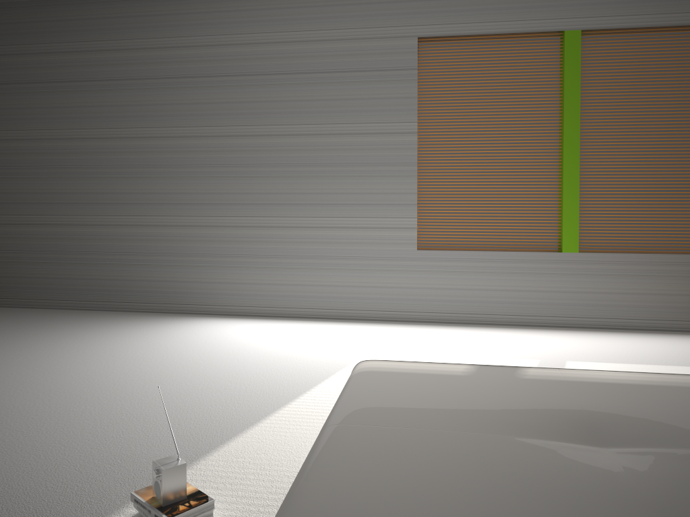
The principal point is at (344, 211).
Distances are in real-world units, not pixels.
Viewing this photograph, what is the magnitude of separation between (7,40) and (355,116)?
370 centimetres

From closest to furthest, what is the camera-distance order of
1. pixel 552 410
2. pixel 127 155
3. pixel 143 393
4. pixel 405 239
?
pixel 552 410, pixel 143 393, pixel 405 239, pixel 127 155

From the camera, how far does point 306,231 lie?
561 cm

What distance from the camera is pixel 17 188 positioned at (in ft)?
20.1

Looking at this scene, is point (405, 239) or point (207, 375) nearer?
point (207, 375)

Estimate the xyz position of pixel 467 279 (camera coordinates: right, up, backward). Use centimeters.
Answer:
(110, -62, -537)

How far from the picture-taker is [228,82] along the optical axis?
5698 millimetres

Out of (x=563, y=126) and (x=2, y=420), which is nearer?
(x=2, y=420)

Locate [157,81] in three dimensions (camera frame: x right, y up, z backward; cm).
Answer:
(-183, 126, -582)

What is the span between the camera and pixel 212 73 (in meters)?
5.72

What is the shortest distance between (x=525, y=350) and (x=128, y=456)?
9.70ft

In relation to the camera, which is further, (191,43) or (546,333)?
(191,43)

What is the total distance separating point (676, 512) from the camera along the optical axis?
1.25 meters

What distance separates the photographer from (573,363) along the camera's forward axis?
414 centimetres

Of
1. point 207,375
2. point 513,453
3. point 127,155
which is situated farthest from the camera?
point 127,155

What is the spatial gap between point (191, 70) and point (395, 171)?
2.21 meters

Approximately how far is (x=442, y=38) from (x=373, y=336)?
108 inches

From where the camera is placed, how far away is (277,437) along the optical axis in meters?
2.89

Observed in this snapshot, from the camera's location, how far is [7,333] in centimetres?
504

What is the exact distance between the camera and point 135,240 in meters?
5.91

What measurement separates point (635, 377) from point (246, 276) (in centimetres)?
409

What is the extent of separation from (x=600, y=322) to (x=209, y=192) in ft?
12.3

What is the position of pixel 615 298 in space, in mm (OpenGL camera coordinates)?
(2346, -761, -5164)
